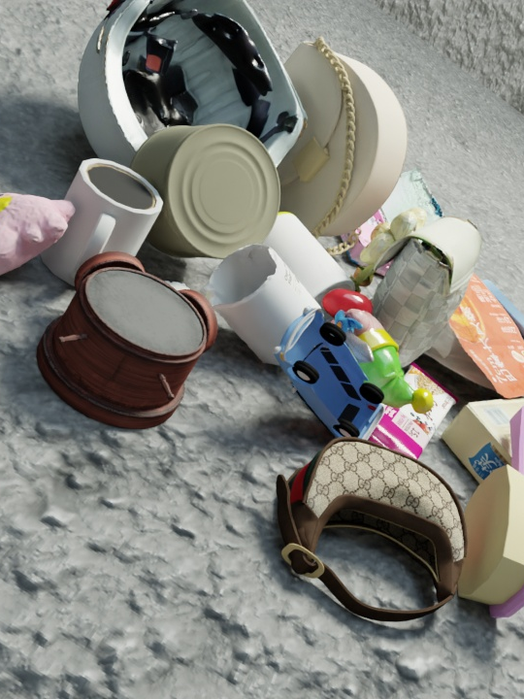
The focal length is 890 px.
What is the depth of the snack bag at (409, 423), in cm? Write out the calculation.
Edge pixels: (433, 378), (391, 449)
True size ~ 8.5 cm
Apparent size = sqrt((433 - 391)**2 + (449 - 378)**2) = 82 px
Depth = focal length * true size / apparent size = 890 * 8.5 / 82 = 92.3 cm
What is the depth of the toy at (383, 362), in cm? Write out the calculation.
Edge pixels: (336, 289), (418, 413)
True size ~ 14.4 cm
Apparent size = sqrt((418 - 336)**2 + (413 - 289)**2) = 149 px
Depth = focal length * true size / apparent size = 890 * 14.4 / 149 = 86.0 cm
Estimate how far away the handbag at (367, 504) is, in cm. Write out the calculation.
Edge pixels: (278, 529), (465, 529)
True size ~ 14.8 cm
Apparent size = 465 - 278 = 187 px
Depth = focal length * true size / apparent size = 890 * 14.8 / 187 = 70.4 cm
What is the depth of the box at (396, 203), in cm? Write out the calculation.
Edge pixels: (344, 256), (438, 202)
True size ~ 15.1 cm
Apparent size = sqrt((438 - 344)**2 + (256 - 202)**2) = 108 px
Depth = focal length * true size / apparent size = 890 * 15.1 / 108 = 124.4 cm
